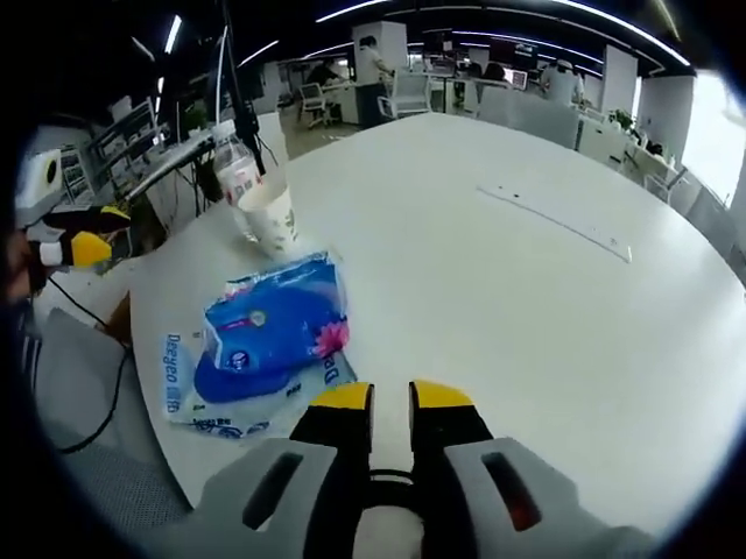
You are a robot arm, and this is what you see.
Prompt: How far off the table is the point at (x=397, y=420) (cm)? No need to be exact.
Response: About 0cm.

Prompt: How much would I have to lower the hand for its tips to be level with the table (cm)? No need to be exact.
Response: About 6cm.

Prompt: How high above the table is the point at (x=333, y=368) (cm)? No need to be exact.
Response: About 2cm.

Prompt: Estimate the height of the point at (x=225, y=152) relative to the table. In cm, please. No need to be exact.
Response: About 14cm.

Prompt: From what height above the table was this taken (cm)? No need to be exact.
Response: About 19cm.

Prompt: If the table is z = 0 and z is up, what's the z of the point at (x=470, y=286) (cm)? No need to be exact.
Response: About 0cm.

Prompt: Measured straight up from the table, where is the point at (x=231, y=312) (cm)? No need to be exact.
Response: About 4cm.

